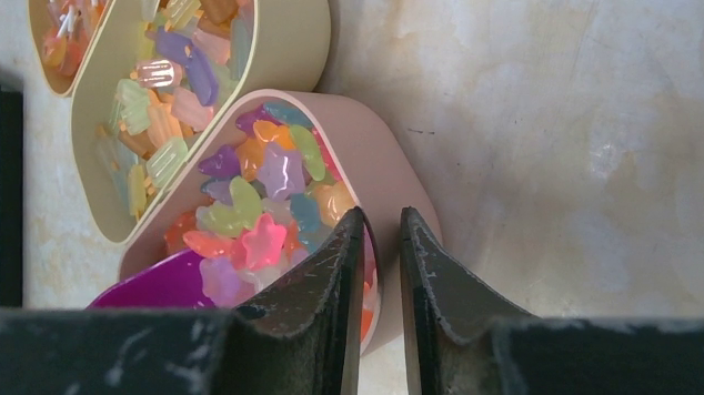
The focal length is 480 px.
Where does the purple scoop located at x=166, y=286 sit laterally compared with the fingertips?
From here, 0.105 m to the left.
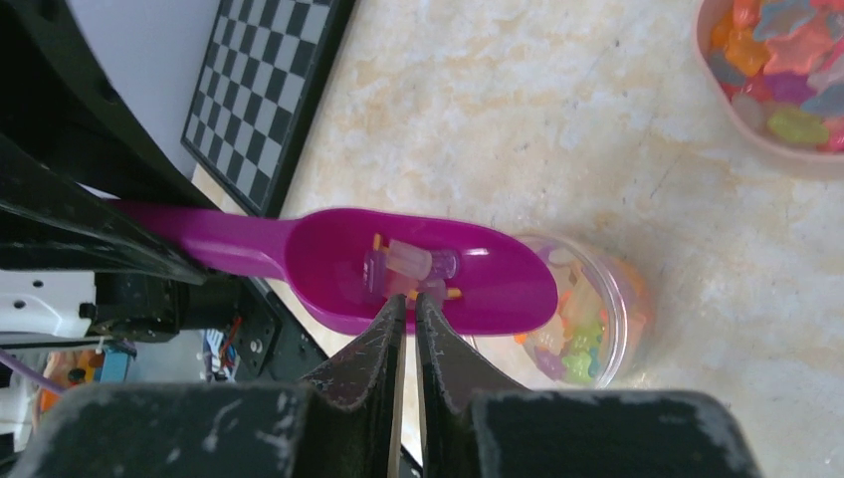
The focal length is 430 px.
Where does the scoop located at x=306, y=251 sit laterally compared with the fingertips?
From here, 0.047 m to the left.
